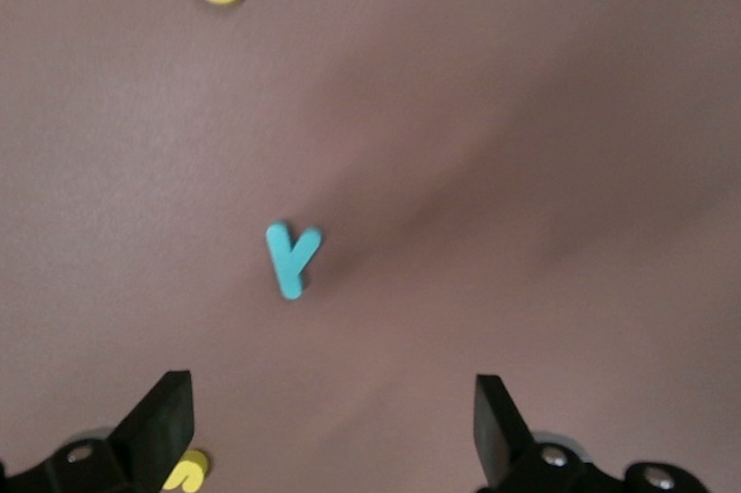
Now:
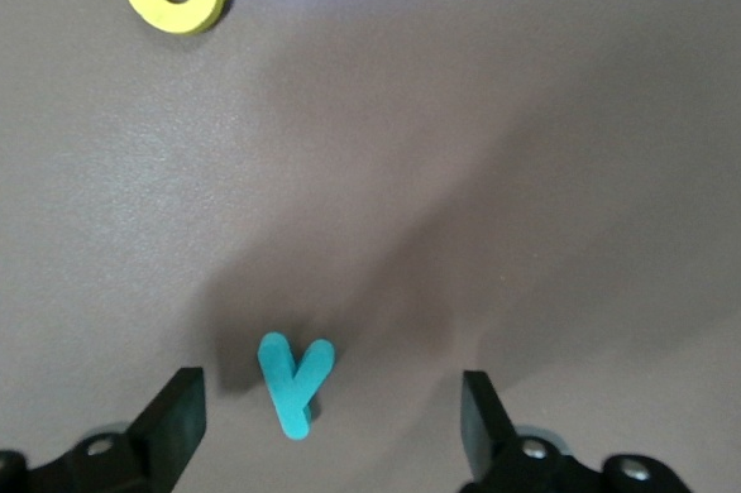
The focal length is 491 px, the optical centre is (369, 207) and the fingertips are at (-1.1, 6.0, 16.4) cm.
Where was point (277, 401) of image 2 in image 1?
[278, 270]
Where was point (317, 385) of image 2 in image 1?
[308, 258]
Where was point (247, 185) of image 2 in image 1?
[263, 111]
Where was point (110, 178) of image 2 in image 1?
[164, 104]
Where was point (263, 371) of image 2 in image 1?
[268, 247]
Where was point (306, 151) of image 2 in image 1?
[307, 87]
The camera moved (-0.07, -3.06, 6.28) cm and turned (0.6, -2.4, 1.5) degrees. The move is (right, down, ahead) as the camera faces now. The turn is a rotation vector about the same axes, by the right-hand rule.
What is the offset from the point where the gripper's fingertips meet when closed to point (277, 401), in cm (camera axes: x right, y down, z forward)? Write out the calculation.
Match in image 1: (278, 270)
Lens distortion: small
With the camera's turn undone = (278, 270) rotated by (-0.6, 2.4, -1.5) degrees = (301, 277)
Shift in y = 277 - 401 = -124 px
Pixels from centre = 277 - 207 = 70 px
Depth = (focal length × move down - pixels from centre × move ahead) / shift = (491 × (-3.06) - 70 × 6.28) / (-124) = (-1502.46 - 439.6) / (-124) = -1942.06 / (-124) = 15.7 cm
Right of the camera = (x - centre x) × depth / focal length = (277 - 369) × 15.7 / 491 = -2.9 cm
Down from the camera = (y - centre y) × depth / focal length = (401 - 207) × 15.7 / 491 = 6.2 cm
Offset = (right, down, depth) - fingertips = (-2.9, 6.2, 15.7) - (-1.1, 6.0, 16.4) = (-1.8, 0.2, -0.7) cm
Between the fingers? yes
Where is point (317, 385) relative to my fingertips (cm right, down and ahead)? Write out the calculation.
Match in image 1: (308, 258)
Lens distortion: small
With the camera's turn undone = (308, 258) rotated by (-0.6, 2.4, -1.5) degrees = (330, 264)
Shift in y = 264 - 385 = -121 px
Pixels from centre = 264 - 207 = 57 px
Depth = (focal length × move down - pixels from centre × move ahead) / shift = (491 × (-3.06) - 57 × 6.28) / (-121) = (-1502.46 - 357.96) / (-121) = -1860.42 / (-121) = 15.4 cm
Right of the camera = (x - centre x) × depth / focal length = (317 - 369) × 15.4 / 491 = -1.6 cm
Down from the camera = (y - centre y) × depth / focal length = (385 - 207) × 15.4 / 491 = 5.6 cm
Offset = (right, down, depth) - fingertips = (-1.6, 5.6, 15.4) - (-1.1, 6.0, 16.4) = (-0.5, -0.4, -1.0) cm
Between the fingers? yes
